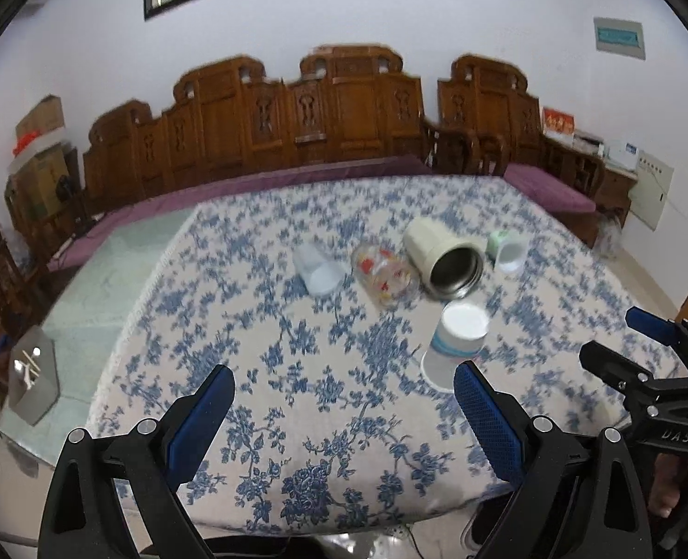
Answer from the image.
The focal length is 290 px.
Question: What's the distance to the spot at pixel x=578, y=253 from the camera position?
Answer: It's 0.49 meters away.

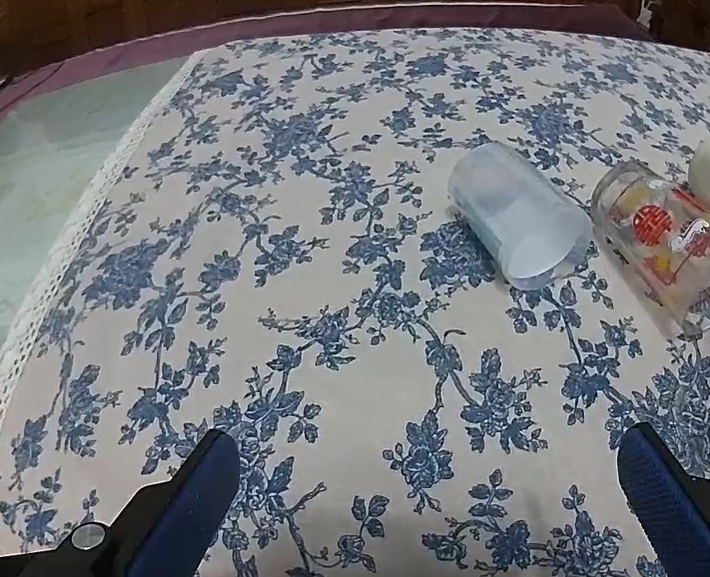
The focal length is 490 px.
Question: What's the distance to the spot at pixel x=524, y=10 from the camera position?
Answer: It's 1.01 meters away.

